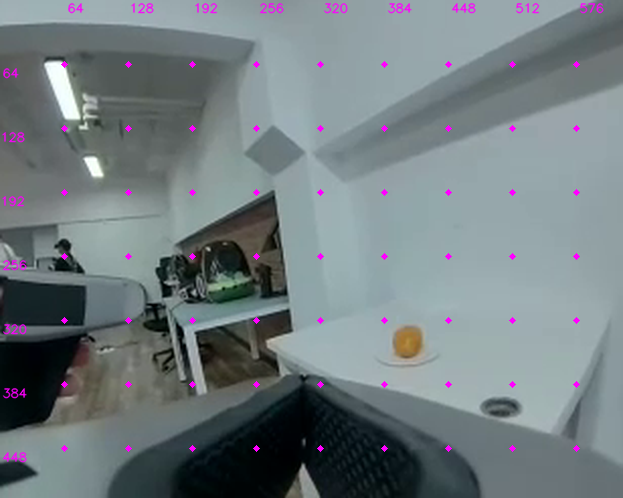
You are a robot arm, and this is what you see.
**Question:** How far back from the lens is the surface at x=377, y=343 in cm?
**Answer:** 82.2 centimeters

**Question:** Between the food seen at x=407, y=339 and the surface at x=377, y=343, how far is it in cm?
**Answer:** 16.1 centimeters

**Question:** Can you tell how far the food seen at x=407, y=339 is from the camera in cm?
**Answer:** 67.5 centimeters

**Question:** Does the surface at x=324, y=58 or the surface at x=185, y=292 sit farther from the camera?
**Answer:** The surface at x=185, y=292

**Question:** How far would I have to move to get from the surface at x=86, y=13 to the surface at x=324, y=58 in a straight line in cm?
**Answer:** 113.0 centimeters

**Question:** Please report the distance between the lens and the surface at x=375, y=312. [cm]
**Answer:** 112.6 centimeters

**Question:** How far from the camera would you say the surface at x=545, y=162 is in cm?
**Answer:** 70.2 centimeters

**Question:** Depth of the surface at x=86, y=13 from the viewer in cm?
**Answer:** 95.9 centimeters

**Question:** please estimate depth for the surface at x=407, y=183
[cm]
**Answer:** 113.7 centimeters

